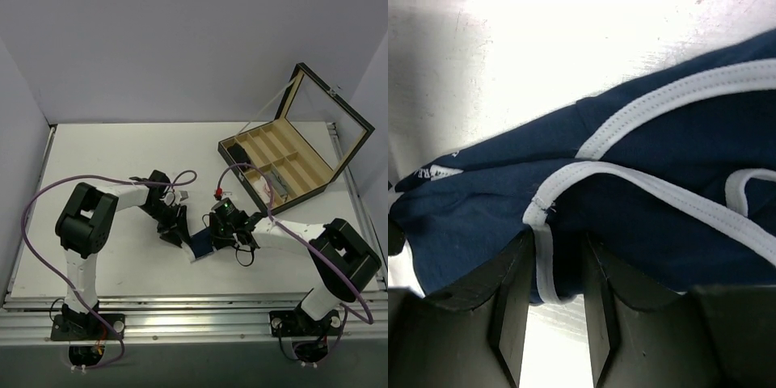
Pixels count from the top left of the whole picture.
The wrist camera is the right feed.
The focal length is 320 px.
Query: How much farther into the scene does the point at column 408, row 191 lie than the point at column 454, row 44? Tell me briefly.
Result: 0.9 inches more distance.
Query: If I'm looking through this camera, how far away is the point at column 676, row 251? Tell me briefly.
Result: 5.1 inches or so.
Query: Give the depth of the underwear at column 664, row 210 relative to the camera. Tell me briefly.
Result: The depth is 5.0 inches.
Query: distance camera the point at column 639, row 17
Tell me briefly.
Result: About 4.7 inches.
